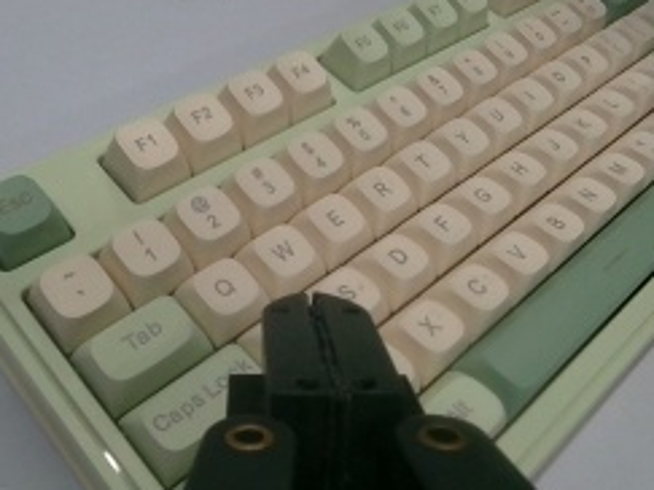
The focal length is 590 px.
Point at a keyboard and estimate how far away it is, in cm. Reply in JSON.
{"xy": [499, 165], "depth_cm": 17.5}
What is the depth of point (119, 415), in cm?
12.7
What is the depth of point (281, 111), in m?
0.173
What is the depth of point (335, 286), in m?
0.145
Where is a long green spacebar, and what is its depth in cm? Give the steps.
Position in the image: (531, 343)
Edges: (568, 261), (615, 309)
Size in the image = sqrt((615 - 568)^2 + (309 - 261)^2) = 67 px
Real size: about 1.7 cm
Distance from the camera = focal length * real size / size in the image = 590 * 1.7 / 67 = 15.0 cm
